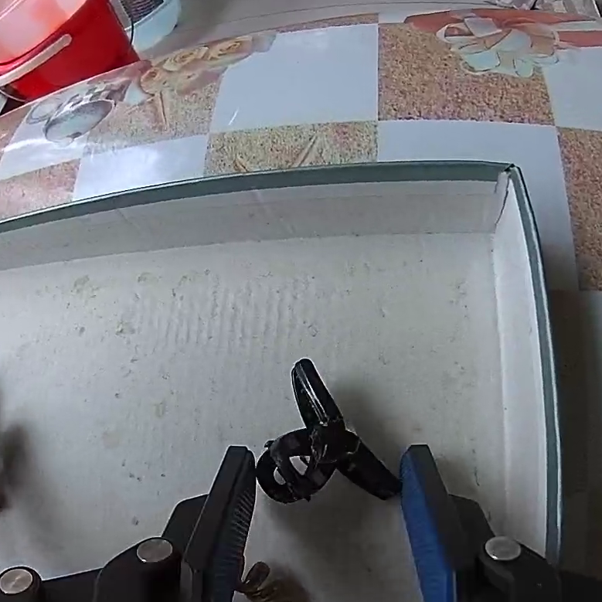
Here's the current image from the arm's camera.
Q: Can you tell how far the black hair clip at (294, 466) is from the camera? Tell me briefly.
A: Roughly 0.122 m.
